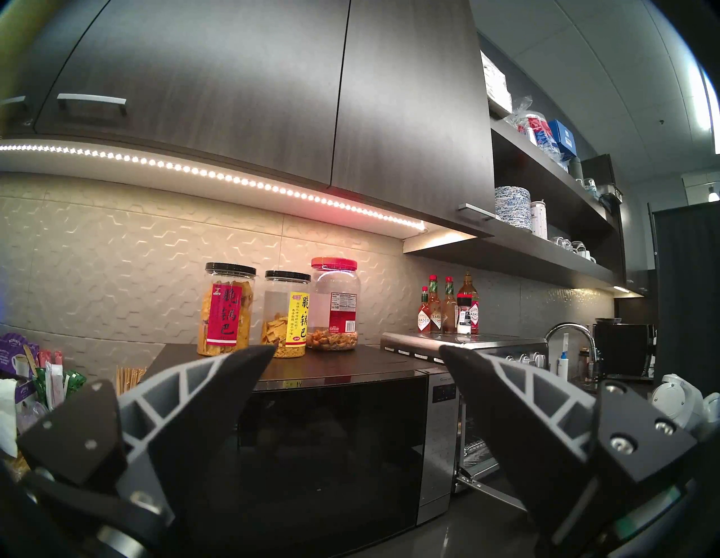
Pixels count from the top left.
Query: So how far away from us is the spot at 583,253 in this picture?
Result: 1261 mm.
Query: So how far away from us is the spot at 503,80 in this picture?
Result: 815 mm.
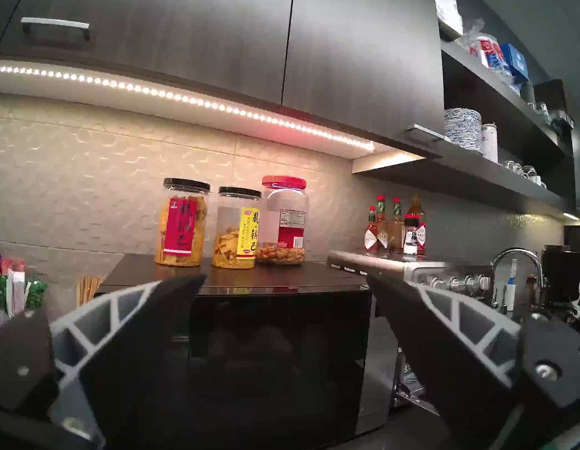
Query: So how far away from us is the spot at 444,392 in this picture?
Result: 72 mm.
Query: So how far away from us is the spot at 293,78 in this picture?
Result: 452 mm.
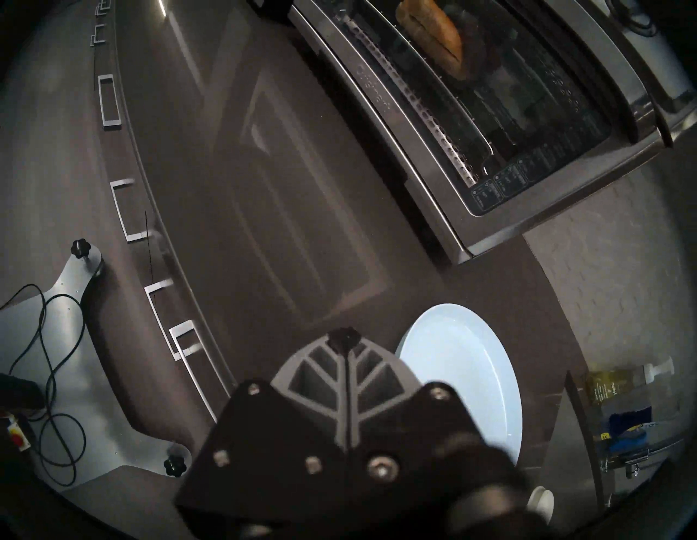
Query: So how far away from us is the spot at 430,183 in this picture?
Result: 250 mm.
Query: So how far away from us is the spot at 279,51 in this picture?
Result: 309 mm.
